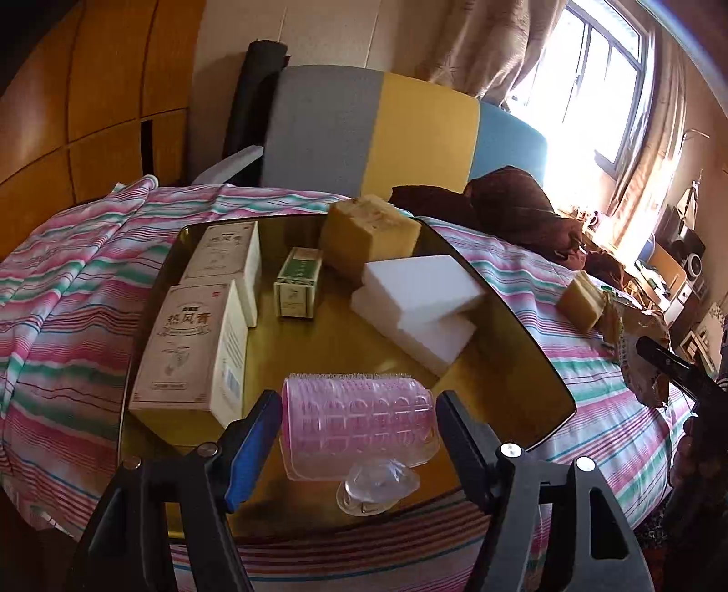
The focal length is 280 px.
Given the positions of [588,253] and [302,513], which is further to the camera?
[588,253]

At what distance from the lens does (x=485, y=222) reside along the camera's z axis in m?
0.523

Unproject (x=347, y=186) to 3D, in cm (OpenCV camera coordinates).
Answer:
(-3.6, -46.6, 91.5)

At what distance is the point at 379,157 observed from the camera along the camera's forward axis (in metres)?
0.856

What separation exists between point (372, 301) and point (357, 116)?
88.3cm

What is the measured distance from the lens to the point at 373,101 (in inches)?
29.74

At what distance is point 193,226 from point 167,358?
175 mm

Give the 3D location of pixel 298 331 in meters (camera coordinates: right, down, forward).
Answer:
(-0.048, 0.010, 0.222)

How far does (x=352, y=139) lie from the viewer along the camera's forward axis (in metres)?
0.822

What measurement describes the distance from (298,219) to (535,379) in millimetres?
267

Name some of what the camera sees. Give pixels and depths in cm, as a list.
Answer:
- yellow soap block [369, 237]: 22.5 cm
- pink hair roller [360, 428]: 10.7 cm
- chair [387, 132]: 81.0 cm
- gold tray [328, 346]: 21.6 cm
- dark red garment [514, 205]: 48.5 cm
- small green box [298, 283]: 20.9 cm

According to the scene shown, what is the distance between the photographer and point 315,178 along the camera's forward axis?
2.941ft

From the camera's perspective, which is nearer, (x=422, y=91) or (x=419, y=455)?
(x=419, y=455)

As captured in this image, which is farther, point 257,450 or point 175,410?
point 175,410

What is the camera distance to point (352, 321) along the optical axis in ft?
0.786

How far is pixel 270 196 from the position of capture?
42.4cm

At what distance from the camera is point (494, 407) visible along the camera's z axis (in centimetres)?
19.8

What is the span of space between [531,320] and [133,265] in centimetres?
47.1
